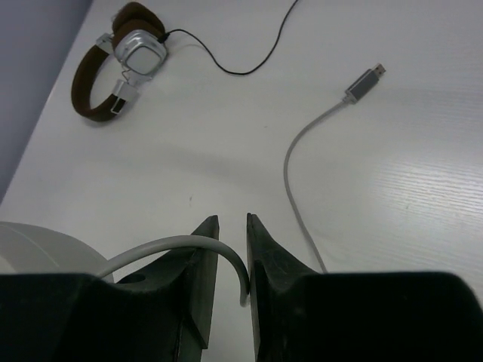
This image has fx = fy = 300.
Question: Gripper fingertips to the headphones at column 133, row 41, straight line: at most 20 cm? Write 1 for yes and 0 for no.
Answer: 0

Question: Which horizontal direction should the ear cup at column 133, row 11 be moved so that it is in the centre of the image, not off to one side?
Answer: right

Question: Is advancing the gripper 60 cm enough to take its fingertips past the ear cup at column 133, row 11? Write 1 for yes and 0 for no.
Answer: 1

